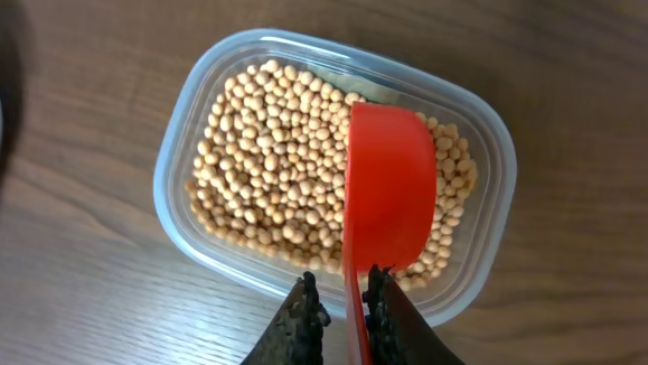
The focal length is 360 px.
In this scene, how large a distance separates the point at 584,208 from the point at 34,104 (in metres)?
0.37

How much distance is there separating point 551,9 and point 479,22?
49 millimetres

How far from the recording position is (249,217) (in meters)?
0.18

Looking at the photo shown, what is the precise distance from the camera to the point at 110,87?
0.802ft

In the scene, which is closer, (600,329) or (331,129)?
(331,129)

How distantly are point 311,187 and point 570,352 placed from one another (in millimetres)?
201

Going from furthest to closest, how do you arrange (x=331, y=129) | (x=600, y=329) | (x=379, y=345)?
(x=600, y=329), (x=331, y=129), (x=379, y=345)

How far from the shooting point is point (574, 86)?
0.766ft

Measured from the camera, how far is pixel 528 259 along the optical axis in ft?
0.76

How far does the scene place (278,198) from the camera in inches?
7.44

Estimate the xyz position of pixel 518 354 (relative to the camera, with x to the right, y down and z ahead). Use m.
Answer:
(0.126, 0.111, 0.231)

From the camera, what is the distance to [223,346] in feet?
0.78

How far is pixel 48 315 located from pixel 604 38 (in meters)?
0.41

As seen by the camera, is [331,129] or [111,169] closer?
[331,129]

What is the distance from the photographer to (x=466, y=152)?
0.603 feet

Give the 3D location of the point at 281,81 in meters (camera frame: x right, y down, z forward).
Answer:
(-0.021, -0.051, 0.183)

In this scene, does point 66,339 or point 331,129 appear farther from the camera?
point 66,339

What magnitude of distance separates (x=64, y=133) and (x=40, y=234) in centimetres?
6.9

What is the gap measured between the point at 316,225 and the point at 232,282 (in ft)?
0.28

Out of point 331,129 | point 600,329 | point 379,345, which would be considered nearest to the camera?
point 379,345

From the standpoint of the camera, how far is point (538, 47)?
23.5 cm

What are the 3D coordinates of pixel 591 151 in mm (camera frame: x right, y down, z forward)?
(176, -20, 232)

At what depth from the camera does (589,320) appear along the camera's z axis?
0.23 m
